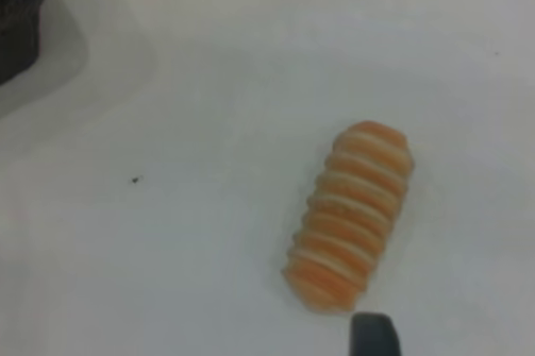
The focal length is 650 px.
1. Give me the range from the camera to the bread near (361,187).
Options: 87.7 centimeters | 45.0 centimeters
45.0 centimeters
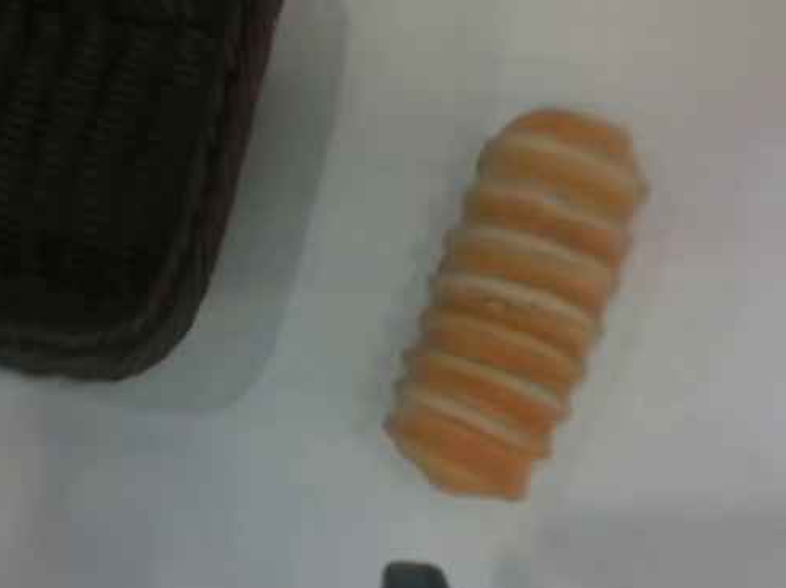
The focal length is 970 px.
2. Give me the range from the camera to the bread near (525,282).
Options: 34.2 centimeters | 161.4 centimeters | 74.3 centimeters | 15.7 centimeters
34.2 centimeters
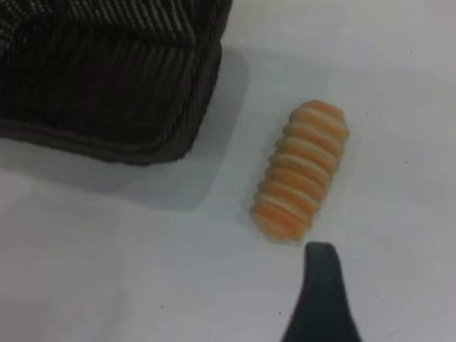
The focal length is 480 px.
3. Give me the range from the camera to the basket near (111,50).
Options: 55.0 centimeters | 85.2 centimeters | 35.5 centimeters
55.0 centimeters
